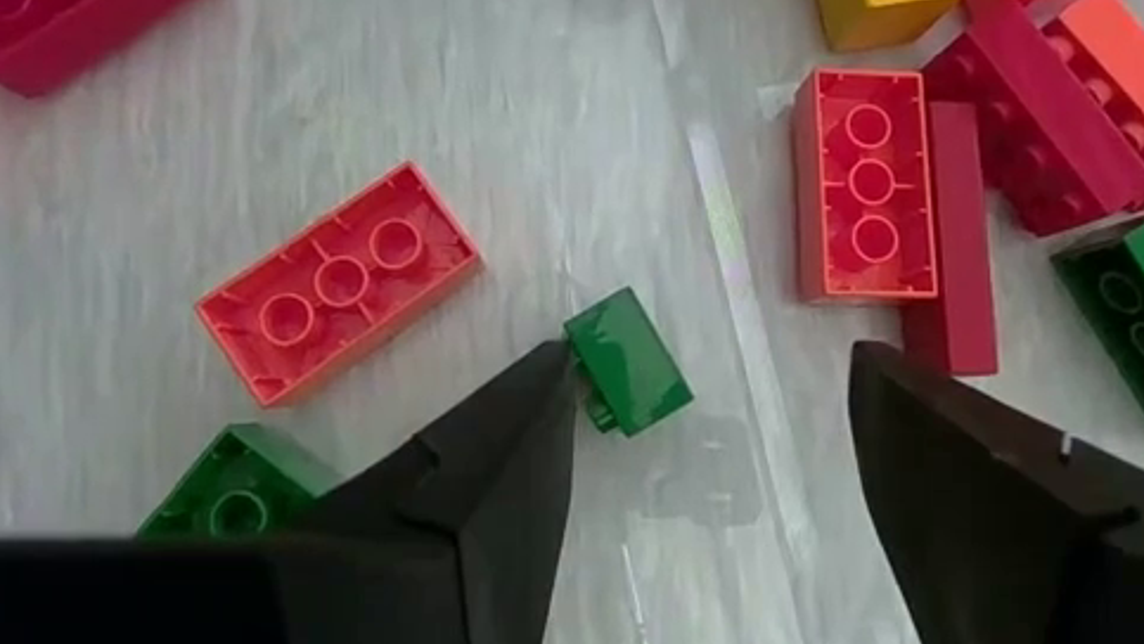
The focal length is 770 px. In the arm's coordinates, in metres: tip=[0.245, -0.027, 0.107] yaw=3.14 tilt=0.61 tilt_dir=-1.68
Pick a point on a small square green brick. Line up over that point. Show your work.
Small square green brick: at (626, 361)
Going straight down, the gripper lands at: (651, 408)
Offset right in the image ≈ -0.006 m
Offset up in the image ≈ 0.011 m
Image right, in the arm's axes = (cos(yaw), sin(yaw)) = (cos(3.14), sin(3.14)) = (-1.000, 0.002)
Image up, in the arm's axes = (-sin(yaw), cos(yaw)) = (-0.002, -1.000)
Move = offset right * image right + offset up * image up = -0.006 * (-1.000, 0.002) + 0.011 * (-0.002, -1.000) = (0.006, -0.011) m
New position = tip + move = (0.245, -0.027) + (0.006, -0.011) = (0.251, -0.038) m
Distance to move = sqrt(0.006^2 + (-0.011)^2) = 0.013 m
Lined up already (within 0.02 m)? 0.013 < 0.02, so yes
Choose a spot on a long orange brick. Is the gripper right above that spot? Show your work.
Long orange brick: at (339, 278)
Going straight down, the gripper lands at: (651, 408)
Offset right in the image ≈ -0.079 m
Offset up in the image ≈ 0.033 m
Image right, in the arm's axes = (cos(yaw), sin(yaw)) = (cos(3.14), sin(3.14)) = (-1.000, 0.002)
Image up, in the arm's axes = (-sin(yaw), cos(yaw)) = (-0.002, -1.000)
Move = offset right * image right + offset up * image up = -0.079 * (-1.000, 0.002) + 0.033 * (-0.002, -1.000) = (0.079, -0.033) m
New position = tip + move = (0.245, -0.027) + (0.079, -0.033) = (0.324, -0.060) m
Distance to move = sqrt(0.079^2 + (-0.033)^2) = 0.086 m
Lined up (within 0.02 m)? 0.086 >= 0.02, so no
